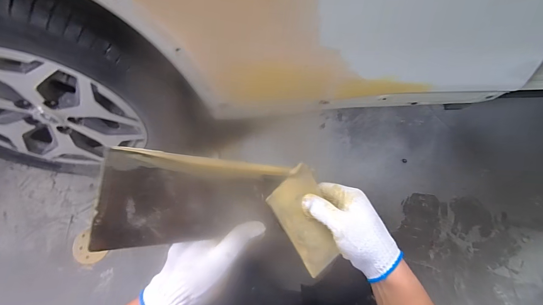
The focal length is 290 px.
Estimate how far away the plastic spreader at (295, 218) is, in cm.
37.8
